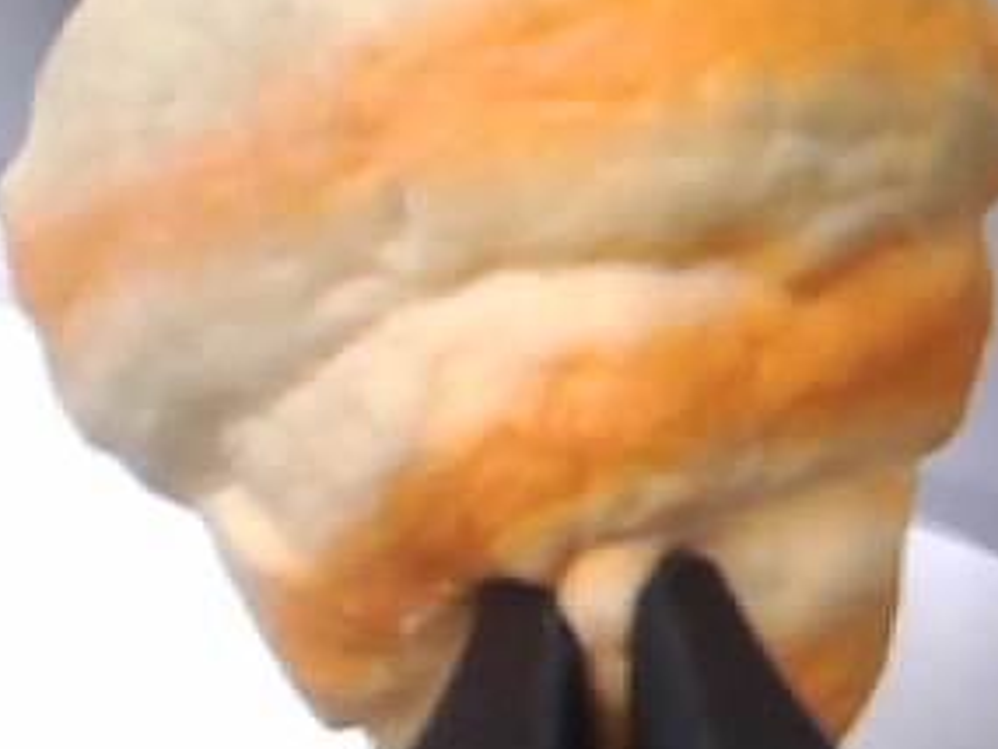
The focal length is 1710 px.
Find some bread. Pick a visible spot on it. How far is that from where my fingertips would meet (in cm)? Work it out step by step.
Where the fingertips would meet: pixel (619, 698), depth ≈ 11.7 cm
Bread: pixel (530, 99), depth ≈ 10.4 cm
Ahead = object depth − fingertip depth = 10.4 − 11.7 = -1.3 cm
Right of the fingertips ≈ -0.5 cm
Down from the fingertips ≈ -4.0 cm
Distance = √(ahead² + right² + down²) = √((-1.3)² + (-0.5)² + (-4.0)²) = 4.2 cm
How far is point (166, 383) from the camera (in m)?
0.11
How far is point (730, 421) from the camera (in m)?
0.11
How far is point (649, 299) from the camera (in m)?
0.11
